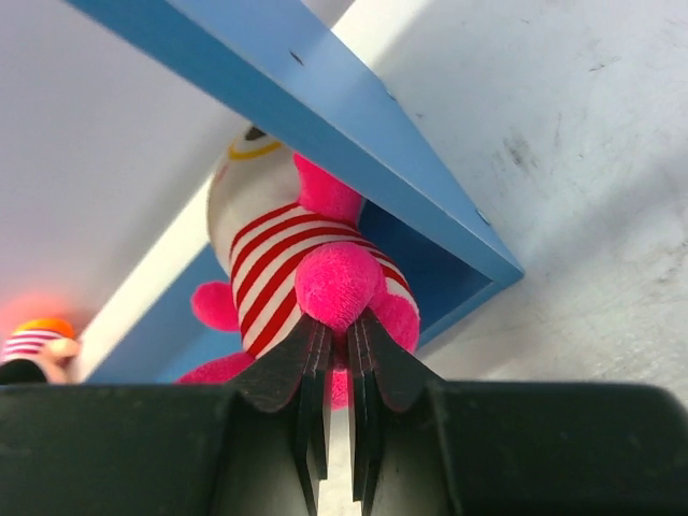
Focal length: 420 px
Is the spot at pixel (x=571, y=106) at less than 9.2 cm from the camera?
No.
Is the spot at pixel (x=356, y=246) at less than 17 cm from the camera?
Yes.
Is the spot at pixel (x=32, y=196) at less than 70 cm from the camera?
Yes.
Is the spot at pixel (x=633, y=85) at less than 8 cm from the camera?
No.
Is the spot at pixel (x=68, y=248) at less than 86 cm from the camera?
Yes.
